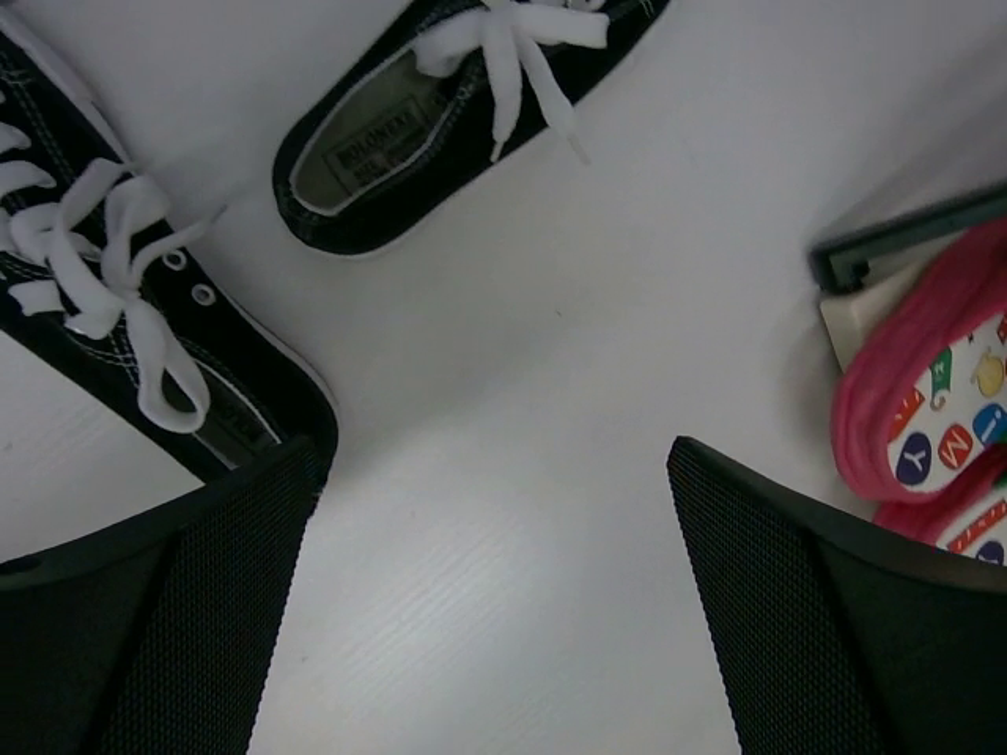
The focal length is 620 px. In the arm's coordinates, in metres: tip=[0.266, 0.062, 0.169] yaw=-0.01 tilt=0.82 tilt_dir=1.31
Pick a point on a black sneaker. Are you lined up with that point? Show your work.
Black sneaker: at (106, 298)
Going straight down, the gripper lands at: (408, 390)
Error right in the picture ≈ -0.101 m
Error up in the picture ≈ 0.040 m
Picture right, in the arm's axes = (cos(yaw), sin(yaw)) = (cos(-0.01), sin(-0.01)) = (1.000, -0.010)
Picture up, in the arm's axes = (-sin(yaw), cos(yaw)) = (0.010, 1.000)
Move = error right × picture right + error up × picture up = -0.101 × (1.000, -0.010) + 0.040 × (0.010, 1.000) = (-0.101, 0.041) m
New position = tip + move = (0.266, 0.062) + (-0.101, 0.041) = (0.165, 0.103) m
Distance to move = √((-0.101)² + 0.041²) = 0.109 m
Lined up (within 0.02 m)? 0.109 ≥ 0.02, so no
